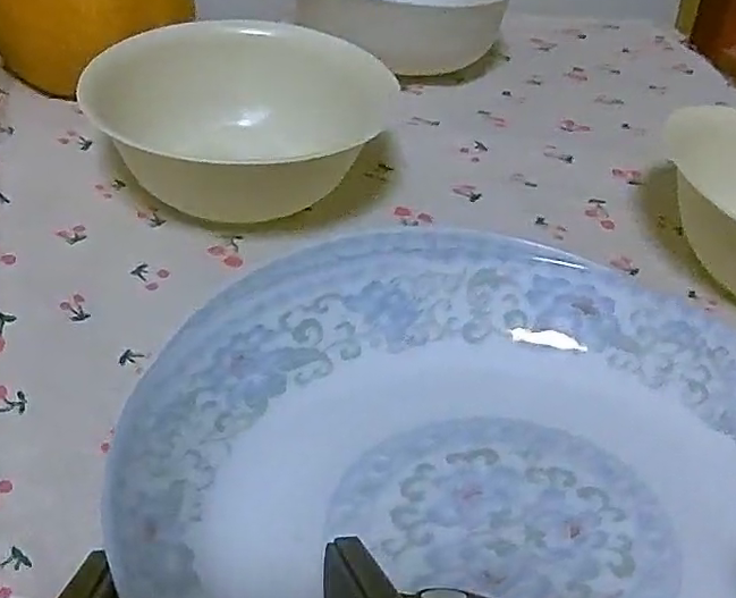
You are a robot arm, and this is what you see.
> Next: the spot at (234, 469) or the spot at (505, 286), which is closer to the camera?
The spot at (234, 469).
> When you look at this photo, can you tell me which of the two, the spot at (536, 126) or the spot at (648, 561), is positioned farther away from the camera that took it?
The spot at (536, 126).
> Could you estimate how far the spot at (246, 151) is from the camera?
0.334 m.
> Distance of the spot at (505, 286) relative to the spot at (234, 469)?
0.092 m.
